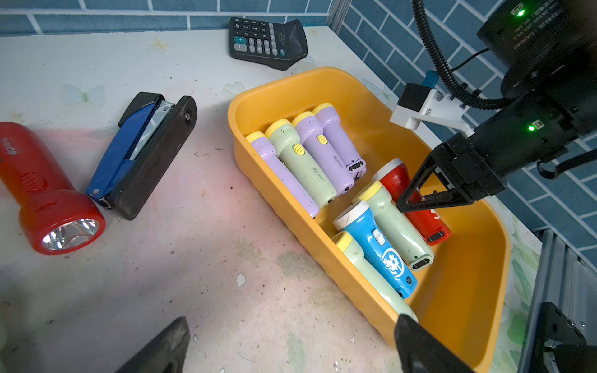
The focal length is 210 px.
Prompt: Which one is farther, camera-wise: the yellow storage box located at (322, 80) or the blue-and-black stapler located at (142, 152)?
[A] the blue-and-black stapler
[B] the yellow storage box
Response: B

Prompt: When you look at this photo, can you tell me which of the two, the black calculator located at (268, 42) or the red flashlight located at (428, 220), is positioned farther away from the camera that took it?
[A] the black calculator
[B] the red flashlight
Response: A

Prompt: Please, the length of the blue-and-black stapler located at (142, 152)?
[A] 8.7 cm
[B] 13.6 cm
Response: B

